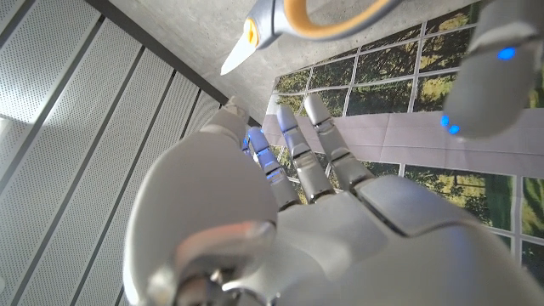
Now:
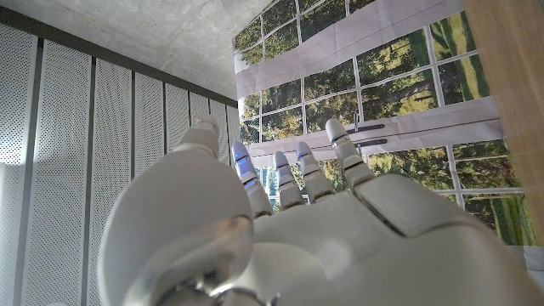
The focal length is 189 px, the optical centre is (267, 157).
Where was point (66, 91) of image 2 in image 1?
[104, 69]
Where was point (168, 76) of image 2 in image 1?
[207, 84]
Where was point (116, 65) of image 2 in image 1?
[161, 59]
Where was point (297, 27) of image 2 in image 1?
[346, 97]
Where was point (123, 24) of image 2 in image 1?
[179, 27]
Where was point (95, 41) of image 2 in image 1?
[150, 32]
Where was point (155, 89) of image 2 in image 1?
[189, 92]
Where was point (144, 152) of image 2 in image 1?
[153, 150]
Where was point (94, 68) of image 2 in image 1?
[141, 55]
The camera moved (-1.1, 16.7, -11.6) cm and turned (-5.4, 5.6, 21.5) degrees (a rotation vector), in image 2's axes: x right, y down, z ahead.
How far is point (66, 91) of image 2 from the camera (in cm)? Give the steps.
In image 1: (104, 69)
Lens distortion: small, but non-square pixels can throw off triangulation
Depth by eye ≈ 99.5 cm
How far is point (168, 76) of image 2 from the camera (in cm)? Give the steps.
In image 1: (207, 84)
Lens distortion: small, but non-square pixels can throw off triangulation
Depth by eye ≈ 146.7 cm
